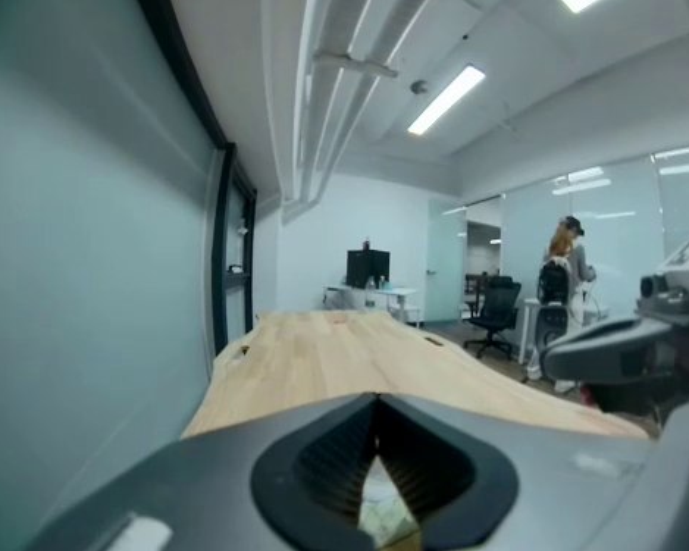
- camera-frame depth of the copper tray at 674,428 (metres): Copper tray not found
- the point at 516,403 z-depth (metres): 0.34
